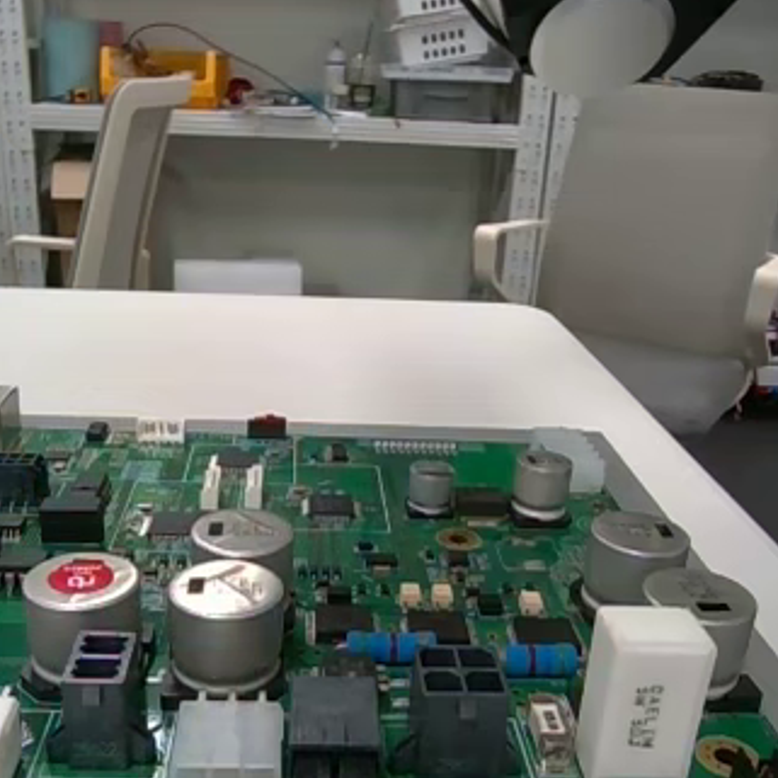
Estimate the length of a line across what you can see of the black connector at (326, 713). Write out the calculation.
Real size ≈ 1.2 cm
Edge pixels: (289, 713), (379, 713)
Size in pixels = 379 - 289 = 90 px
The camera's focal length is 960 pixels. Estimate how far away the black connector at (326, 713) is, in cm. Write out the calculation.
Depth = focal length · real size / size in pixels = 960 · 1.2 / 90 = 12.8 cm
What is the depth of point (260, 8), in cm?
288.8
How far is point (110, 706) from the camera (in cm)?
12.8
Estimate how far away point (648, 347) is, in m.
1.904
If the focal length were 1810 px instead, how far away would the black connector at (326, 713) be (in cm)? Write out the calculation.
Depth = focal length · real size / size in pixels = 1810 · 1.2 / 90 = 24.1 cm
